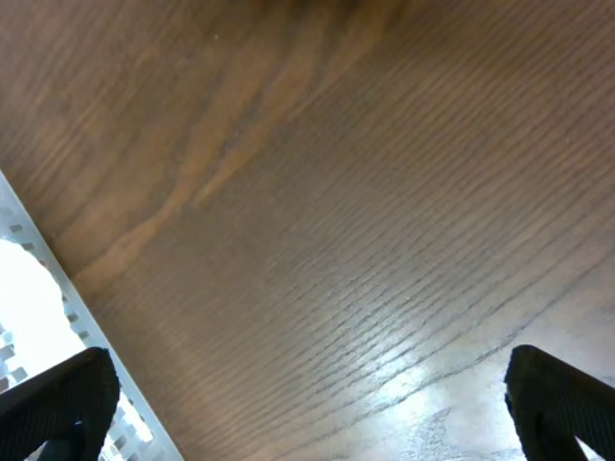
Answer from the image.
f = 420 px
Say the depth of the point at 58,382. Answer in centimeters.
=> about 7.7 cm
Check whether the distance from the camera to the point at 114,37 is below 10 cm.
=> nope
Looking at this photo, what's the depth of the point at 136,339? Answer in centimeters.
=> about 27.7 cm
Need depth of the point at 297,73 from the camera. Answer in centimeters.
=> about 21.5 cm
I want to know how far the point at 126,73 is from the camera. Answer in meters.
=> about 0.238 m
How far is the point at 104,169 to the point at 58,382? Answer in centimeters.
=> about 20.6 cm
